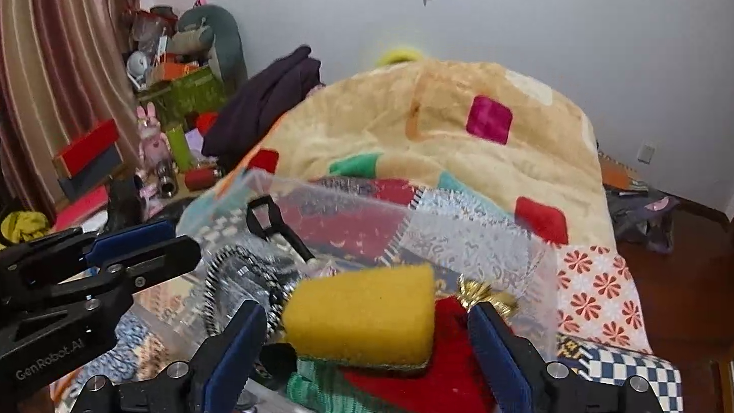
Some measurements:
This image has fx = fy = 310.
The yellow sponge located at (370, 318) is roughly 4.2 centimeters across.
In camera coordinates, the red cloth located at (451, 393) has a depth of 11.1 centimeters.
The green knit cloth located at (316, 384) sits 15.8 centimeters from the camera.
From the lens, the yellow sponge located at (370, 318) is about 11.9 centimeters away.
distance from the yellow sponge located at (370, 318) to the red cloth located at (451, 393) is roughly 4.7 centimeters
